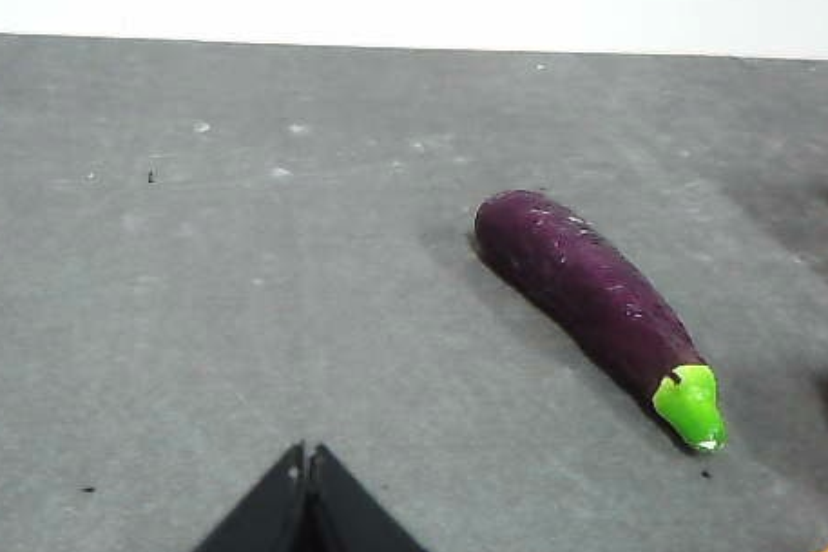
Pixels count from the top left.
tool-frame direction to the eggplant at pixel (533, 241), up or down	down
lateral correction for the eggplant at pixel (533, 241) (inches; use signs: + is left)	-4.2
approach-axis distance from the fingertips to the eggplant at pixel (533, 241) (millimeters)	257
